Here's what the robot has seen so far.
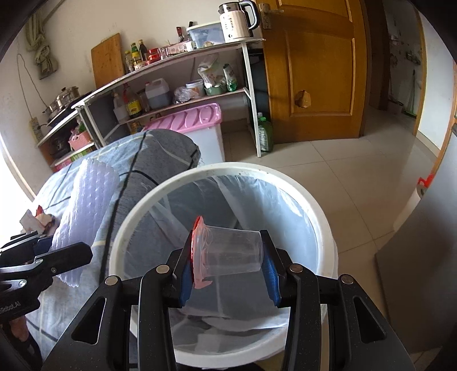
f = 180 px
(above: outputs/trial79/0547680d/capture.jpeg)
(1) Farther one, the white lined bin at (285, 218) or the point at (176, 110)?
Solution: the point at (176, 110)
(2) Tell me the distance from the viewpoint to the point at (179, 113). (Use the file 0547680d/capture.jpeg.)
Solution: approx. 1096 millimetres
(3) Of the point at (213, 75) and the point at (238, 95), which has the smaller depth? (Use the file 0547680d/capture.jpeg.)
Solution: the point at (213, 75)
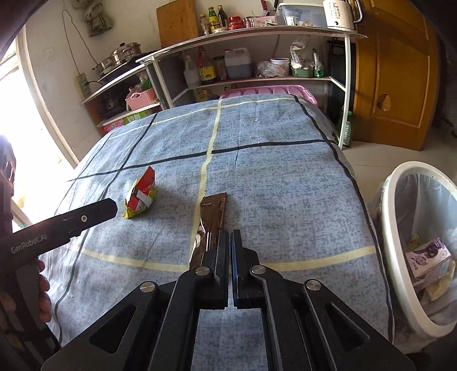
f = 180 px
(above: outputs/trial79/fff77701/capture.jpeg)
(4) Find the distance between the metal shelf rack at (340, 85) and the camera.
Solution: approx. 693 millimetres
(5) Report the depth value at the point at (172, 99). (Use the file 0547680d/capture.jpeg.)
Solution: approx. 1105 millimetres
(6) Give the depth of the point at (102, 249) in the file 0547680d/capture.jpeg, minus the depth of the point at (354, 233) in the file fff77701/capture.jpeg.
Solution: 60 millimetres
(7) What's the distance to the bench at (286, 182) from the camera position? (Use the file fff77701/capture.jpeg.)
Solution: approx. 169 millimetres
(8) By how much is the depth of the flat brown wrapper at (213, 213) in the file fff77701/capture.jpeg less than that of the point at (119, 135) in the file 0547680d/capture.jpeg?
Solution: 999 millimetres
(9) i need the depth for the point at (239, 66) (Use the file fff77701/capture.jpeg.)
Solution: approx. 910 millimetres
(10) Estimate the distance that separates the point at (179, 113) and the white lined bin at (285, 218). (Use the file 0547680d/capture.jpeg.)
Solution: approx. 1124 millimetres
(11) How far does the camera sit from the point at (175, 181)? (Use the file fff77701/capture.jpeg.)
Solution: approx. 203 millimetres
